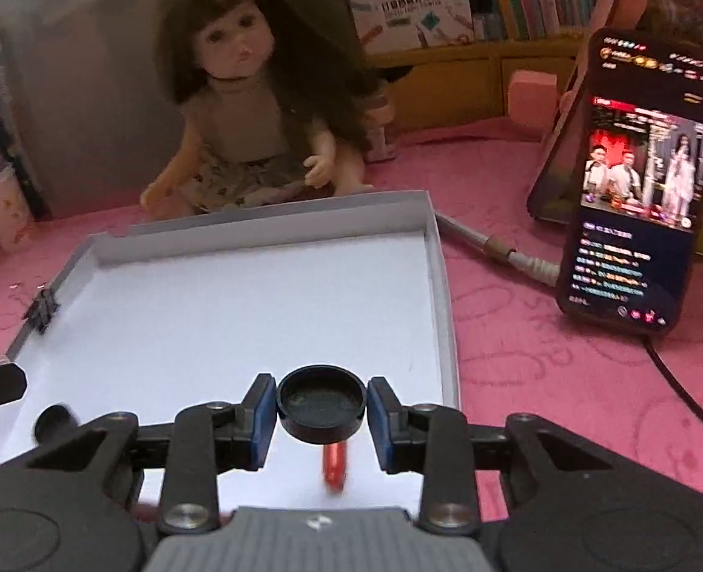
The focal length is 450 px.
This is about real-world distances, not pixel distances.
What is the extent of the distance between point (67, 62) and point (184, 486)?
52.6 cm

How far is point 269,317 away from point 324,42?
0.23 metres

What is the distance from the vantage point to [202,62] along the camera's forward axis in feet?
1.08

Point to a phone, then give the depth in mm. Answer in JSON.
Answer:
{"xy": [635, 206], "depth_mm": 212}

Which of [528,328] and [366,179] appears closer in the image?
[528,328]

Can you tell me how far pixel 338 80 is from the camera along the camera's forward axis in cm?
36.0

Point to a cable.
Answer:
[701,411]

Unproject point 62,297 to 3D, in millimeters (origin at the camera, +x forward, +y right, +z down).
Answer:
(323, -240, 11)

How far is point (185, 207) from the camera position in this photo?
0.40m

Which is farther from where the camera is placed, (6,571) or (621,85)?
(621,85)

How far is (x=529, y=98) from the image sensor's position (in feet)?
0.97

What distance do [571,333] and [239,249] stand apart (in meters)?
0.25

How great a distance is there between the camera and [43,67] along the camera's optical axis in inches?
15.39

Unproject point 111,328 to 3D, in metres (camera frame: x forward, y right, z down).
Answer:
(0.309, -0.181, 0.033)

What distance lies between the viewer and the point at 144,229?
354mm

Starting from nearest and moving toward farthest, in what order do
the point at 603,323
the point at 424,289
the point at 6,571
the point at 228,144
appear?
the point at 6,571, the point at 603,323, the point at 424,289, the point at 228,144

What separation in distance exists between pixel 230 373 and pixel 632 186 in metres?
0.26

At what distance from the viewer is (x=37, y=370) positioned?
10.98 inches

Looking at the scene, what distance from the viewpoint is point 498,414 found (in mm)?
218
